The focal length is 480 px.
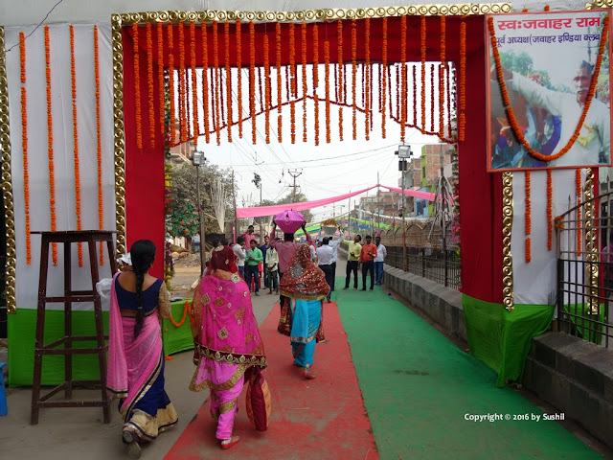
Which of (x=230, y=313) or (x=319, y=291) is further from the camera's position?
(x=319, y=291)

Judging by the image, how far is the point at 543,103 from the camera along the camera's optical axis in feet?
14.1

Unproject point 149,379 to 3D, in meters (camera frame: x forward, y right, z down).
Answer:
(3.44, -1.11, 1.06)

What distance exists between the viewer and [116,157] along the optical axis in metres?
4.63

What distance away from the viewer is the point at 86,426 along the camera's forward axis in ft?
12.6

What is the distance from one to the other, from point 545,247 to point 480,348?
135cm

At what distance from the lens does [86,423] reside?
3938 mm

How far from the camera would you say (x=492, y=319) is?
4.81 metres

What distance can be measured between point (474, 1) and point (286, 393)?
405 cm

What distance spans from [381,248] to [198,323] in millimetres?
10375

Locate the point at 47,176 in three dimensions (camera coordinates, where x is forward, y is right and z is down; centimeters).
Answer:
(468, -250, -51)

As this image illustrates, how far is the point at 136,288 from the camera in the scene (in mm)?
3387

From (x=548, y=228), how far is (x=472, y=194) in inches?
40.8

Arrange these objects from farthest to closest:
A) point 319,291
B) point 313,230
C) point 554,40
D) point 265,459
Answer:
point 313,230 → point 319,291 → point 554,40 → point 265,459

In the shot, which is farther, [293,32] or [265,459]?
[293,32]

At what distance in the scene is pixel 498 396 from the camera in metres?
4.32

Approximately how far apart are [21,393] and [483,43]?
570 cm

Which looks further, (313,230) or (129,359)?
(313,230)

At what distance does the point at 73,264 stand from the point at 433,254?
7.43 metres

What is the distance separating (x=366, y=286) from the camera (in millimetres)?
13914

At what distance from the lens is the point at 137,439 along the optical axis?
325cm

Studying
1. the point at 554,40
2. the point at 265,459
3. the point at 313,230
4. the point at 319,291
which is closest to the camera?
the point at 265,459

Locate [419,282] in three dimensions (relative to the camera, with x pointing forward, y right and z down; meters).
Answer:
(10.19, 2.37, 1.10)
